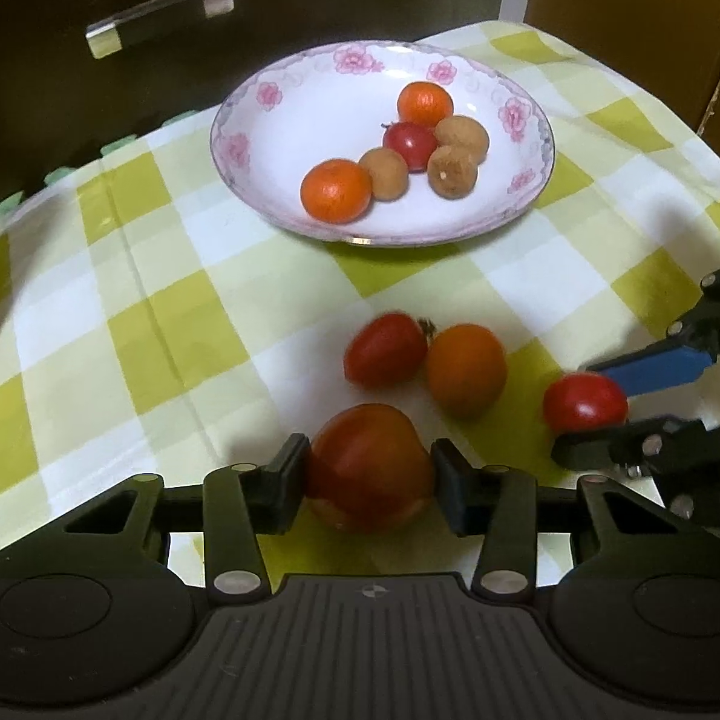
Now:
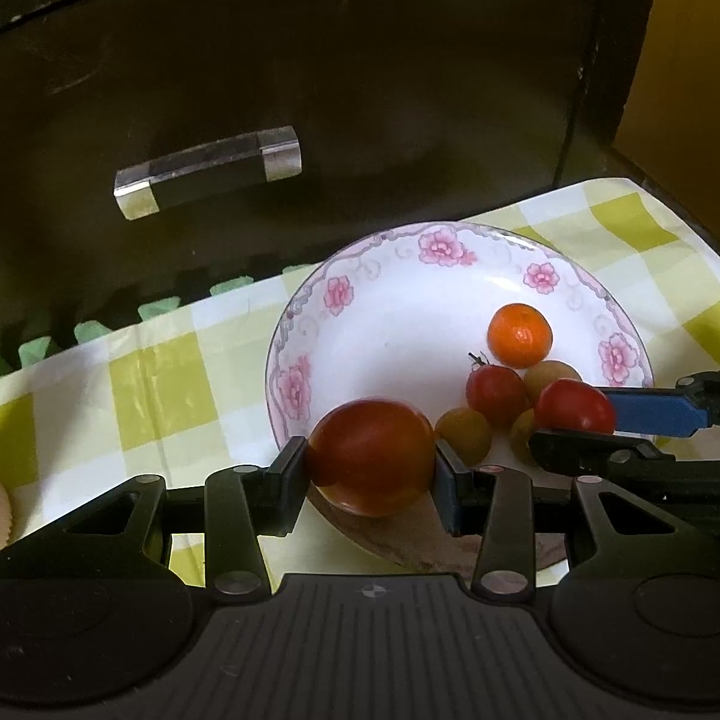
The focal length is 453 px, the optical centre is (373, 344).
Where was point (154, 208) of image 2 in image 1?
[118, 47]
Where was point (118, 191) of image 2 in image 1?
[89, 34]
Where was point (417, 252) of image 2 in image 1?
[334, 65]
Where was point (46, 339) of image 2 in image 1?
[19, 193]
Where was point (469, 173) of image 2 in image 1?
[375, 13]
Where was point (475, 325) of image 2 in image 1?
[388, 110]
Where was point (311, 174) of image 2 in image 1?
[241, 13]
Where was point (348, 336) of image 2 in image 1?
[279, 124]
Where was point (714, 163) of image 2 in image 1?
[632, 40]
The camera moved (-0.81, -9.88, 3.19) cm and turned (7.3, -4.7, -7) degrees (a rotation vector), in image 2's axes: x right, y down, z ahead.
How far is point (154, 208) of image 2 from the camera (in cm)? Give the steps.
Match in image 1: (118, 47)
Lens distortion: too large to triangulate
Depth by eye ≈ 18.9 cm
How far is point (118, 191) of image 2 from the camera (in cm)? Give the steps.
Match in image 1: (89, 34)
Lens distortion: too large to triangulate
Depth by eye ≈ 17.3 cm
